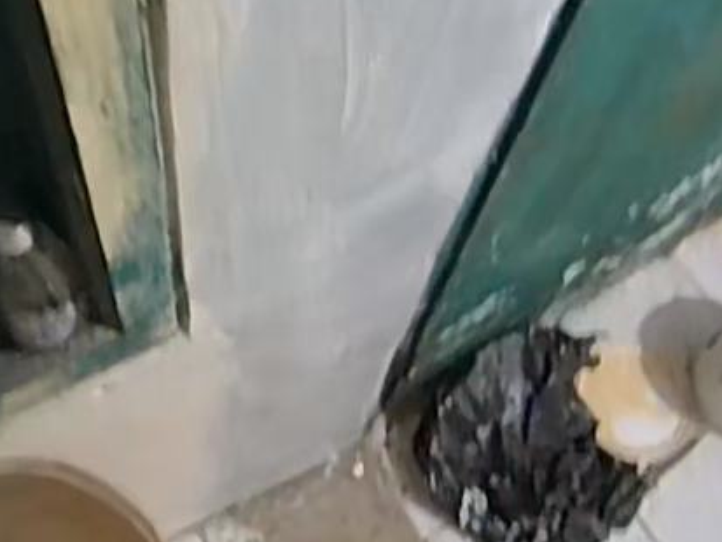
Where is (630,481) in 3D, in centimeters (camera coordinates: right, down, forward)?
(38.7, 30.4, 164.0)

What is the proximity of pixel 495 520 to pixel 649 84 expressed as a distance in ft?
2.614

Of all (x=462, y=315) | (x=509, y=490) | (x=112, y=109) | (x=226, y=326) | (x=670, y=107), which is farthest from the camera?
(x=509, y=490)

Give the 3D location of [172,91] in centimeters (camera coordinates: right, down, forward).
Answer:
(-8.8, -8.4, 51.5)

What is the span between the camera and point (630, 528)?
63.67 inches

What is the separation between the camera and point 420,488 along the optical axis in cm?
159.4

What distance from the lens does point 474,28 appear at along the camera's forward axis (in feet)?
2.018

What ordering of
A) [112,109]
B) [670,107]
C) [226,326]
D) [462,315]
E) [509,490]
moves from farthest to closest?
[509,490] > [462,315] > [670,107] > [226,326] > [112,109]

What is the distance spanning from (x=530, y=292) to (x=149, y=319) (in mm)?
785

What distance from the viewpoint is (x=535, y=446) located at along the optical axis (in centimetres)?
157.8

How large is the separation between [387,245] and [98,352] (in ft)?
0.848

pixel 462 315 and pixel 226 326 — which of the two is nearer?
pixel 226 326

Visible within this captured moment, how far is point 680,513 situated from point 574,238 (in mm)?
524

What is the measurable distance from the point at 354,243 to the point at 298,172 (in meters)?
0.208

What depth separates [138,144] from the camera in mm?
548

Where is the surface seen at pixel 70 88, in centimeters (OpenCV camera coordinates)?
(-12.5, -7.9, 47.2)

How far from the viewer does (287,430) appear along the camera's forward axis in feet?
4.287

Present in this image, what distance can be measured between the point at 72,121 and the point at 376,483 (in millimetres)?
1190

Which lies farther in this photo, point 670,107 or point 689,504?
point 689,504

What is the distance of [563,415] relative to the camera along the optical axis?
1.605 meters

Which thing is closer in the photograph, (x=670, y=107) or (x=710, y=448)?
(x=670, y=107)

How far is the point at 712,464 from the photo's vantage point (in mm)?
1652

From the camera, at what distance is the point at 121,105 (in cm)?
50.7
